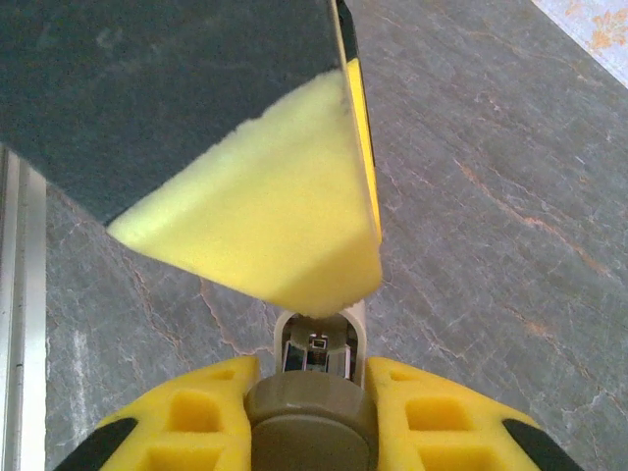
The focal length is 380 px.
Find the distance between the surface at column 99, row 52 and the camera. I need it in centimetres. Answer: ~4.4 cm
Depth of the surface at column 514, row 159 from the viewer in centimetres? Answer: ~41.6 cm
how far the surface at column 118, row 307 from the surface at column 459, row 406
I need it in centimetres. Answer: ~27.7 cm
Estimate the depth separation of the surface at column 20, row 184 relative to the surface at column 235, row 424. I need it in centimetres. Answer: ~26.6 cm
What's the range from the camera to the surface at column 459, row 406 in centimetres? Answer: ~6.6 cm
